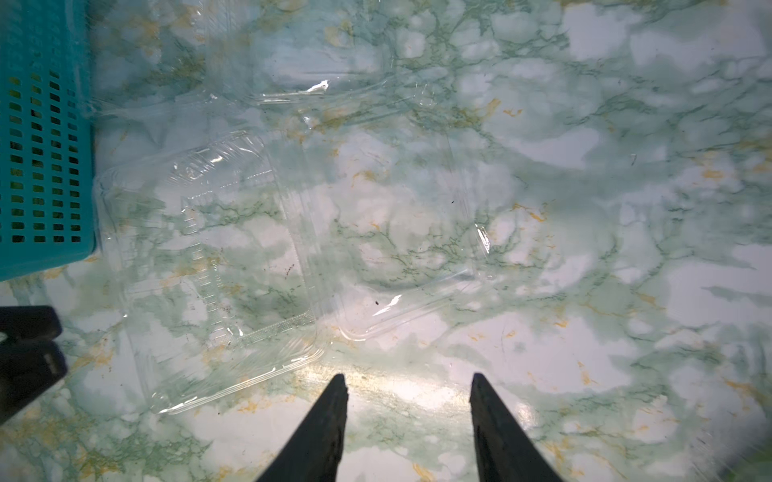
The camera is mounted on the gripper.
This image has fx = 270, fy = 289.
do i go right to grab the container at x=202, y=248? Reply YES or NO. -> NO
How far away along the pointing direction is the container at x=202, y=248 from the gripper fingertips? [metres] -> roughly 0.161 m
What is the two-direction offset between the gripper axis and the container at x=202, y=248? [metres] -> 0.189 m to the left / 0.036 m down
